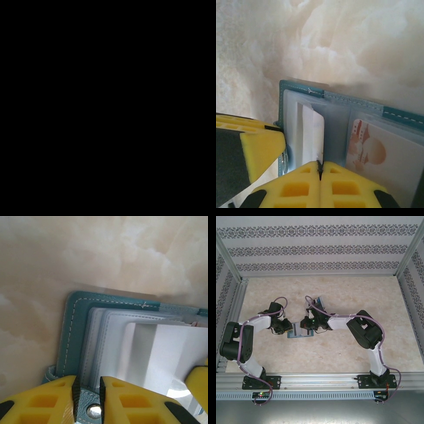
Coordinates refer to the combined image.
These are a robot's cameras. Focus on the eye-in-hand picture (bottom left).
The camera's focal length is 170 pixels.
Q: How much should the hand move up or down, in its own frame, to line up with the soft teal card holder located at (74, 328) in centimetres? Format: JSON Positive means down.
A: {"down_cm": -3.1}
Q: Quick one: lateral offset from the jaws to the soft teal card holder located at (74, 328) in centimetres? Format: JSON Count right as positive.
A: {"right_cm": -0.7}
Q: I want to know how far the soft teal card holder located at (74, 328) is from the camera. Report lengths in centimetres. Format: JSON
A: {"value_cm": 8.5}
